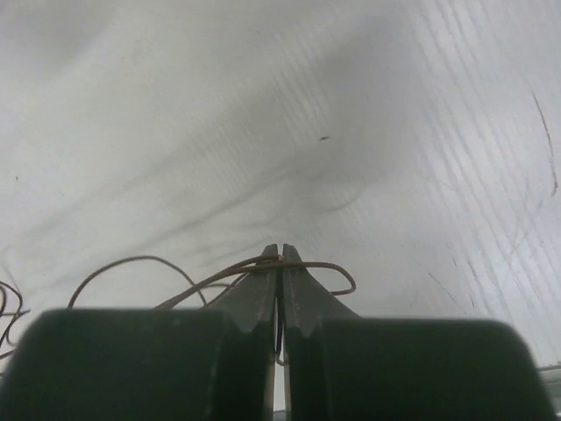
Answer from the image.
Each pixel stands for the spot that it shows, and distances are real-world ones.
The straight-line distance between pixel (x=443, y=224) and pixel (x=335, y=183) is 0.059 m.
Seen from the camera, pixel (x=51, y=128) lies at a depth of 0.205 m.
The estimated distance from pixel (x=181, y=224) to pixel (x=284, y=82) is 0.108 m.
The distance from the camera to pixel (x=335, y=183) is 0.178 m.
